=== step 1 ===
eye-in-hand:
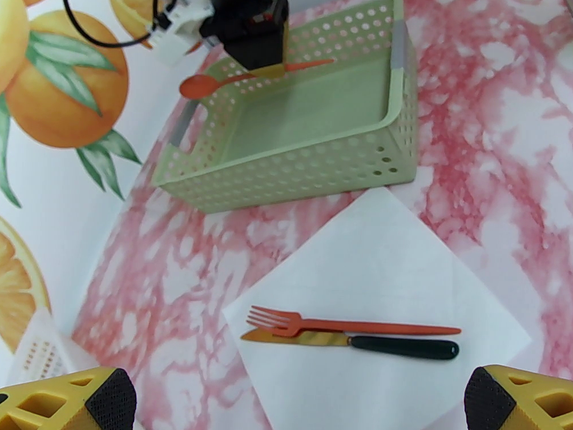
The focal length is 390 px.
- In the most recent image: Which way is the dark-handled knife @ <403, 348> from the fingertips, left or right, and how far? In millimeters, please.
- Right 85 mm
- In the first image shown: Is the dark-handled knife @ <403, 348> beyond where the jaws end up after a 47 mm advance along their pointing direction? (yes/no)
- Yes
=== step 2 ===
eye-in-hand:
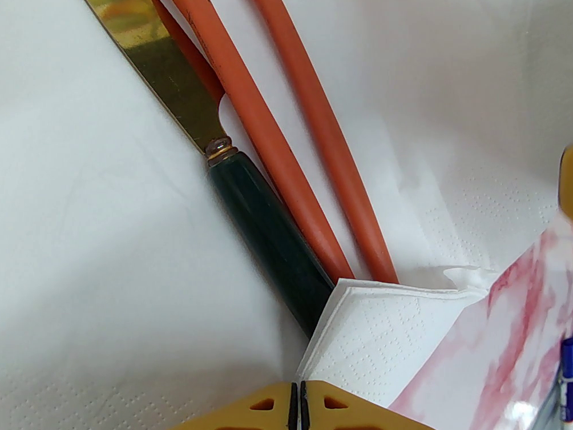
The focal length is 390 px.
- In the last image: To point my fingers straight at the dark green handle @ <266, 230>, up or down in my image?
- Up
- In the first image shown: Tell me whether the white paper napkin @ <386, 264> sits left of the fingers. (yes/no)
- No
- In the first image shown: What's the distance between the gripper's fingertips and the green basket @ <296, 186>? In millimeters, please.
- 285 mm
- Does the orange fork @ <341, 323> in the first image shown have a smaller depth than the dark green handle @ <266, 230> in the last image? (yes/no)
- No
